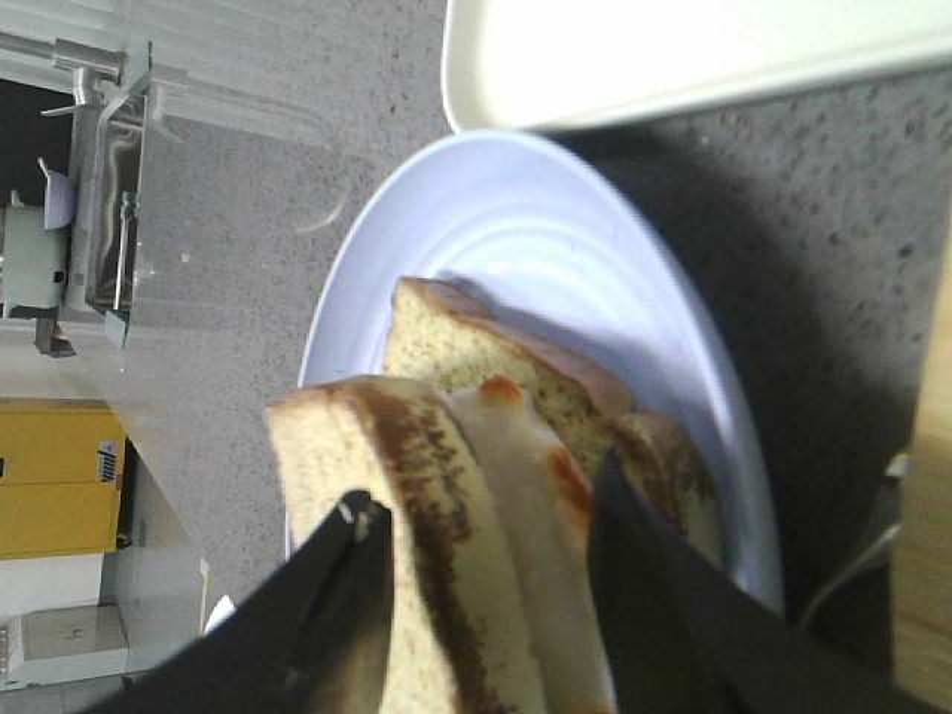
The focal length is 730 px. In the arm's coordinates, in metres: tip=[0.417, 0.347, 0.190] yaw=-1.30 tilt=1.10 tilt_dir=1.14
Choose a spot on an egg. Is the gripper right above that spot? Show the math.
Egg: at (522, 476)
Going straight down, the gripper lands at: (698, 535)
Offset right in the picture: about -0.025 m
Offset up in the picture: about 0.012 m
Picture right, in the arm's axes = (cos(yaw), sin(yaw)) = (cos(-1.30), sin(-1.30)) = (0.267, -0.964)
Picture up, in the arm's axes = (-sin(yaw), cos(yaw)) = (0.964, 0.267)
Move = offset right * picture right + offset up * picture up = -0.025 * (0.267, -0.964) + 0.012 * (0.964, 0.267) = (0.005, 0.027) m
Goal = tip + move = (0.417, 0.347) + (0.005, 0.027) = (0.422, 0.374) m
Distance to move = sqrt(0.005^2 + 0.027^2) = 0.027 m
Lined up (within 0.02 m)? 0.027 >= 0.02, so no
